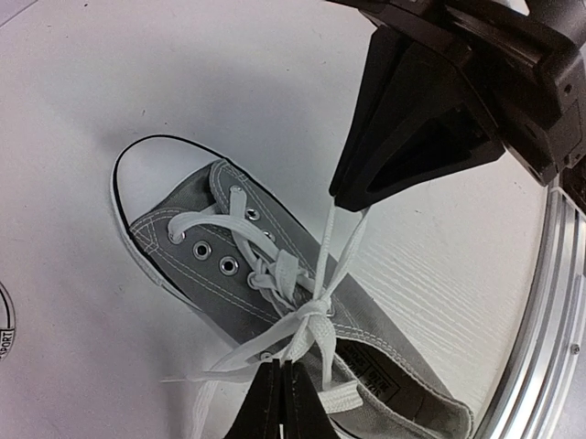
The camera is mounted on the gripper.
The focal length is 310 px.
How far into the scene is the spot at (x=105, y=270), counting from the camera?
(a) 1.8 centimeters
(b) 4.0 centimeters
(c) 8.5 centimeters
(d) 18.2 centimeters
d
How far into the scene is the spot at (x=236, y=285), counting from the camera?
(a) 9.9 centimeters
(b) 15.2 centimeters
b
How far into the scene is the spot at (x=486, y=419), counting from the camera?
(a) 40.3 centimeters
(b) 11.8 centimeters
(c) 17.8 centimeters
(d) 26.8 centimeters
c
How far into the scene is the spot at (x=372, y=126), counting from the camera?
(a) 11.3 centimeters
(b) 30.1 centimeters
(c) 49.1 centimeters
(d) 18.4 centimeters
a
